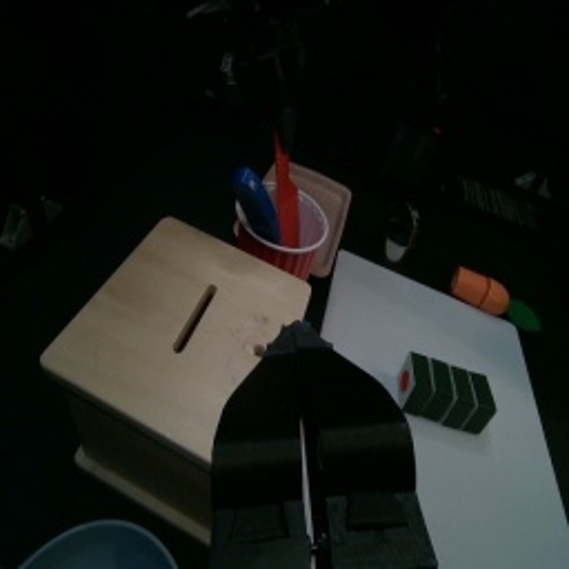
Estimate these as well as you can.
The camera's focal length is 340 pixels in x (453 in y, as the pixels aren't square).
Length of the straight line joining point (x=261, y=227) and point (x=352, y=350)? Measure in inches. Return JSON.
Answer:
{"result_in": 6.5}
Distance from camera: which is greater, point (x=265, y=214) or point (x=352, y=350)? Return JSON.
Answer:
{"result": "point (x=352, y=350)"}
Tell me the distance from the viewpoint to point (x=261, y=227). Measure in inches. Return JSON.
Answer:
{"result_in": 11.8}
